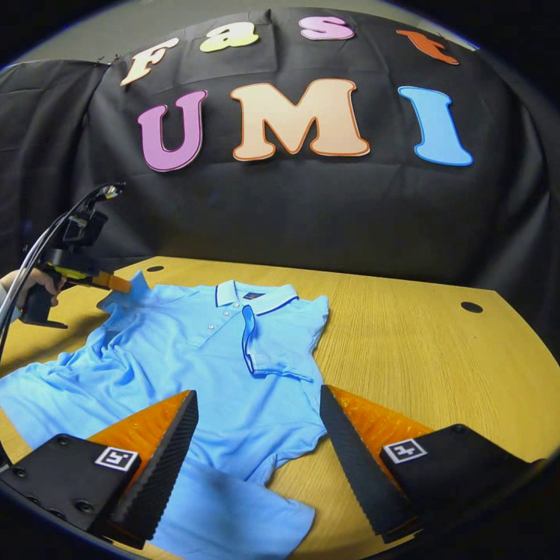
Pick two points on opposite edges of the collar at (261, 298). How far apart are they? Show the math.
Actual size ~ 14.7 cm
Endpoints: (215, 295), (289, 301)
Size in pixels = sqrt((289 - 215)**2 + (301 - 295)**2) = 74 px
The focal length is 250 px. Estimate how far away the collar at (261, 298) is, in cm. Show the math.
Distance from the camera = focal length * actual size / size in pixels = 250 * 14.7 / 74 = 49.7 cm
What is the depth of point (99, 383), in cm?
24.7
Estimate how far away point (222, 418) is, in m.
0.219
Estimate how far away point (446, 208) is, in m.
0.471
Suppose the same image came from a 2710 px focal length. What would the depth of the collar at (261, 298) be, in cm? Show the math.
Distance from the camera = focal length * actual size / size in pixels = 2710 * 14.7 / 74 = 538.3 cm
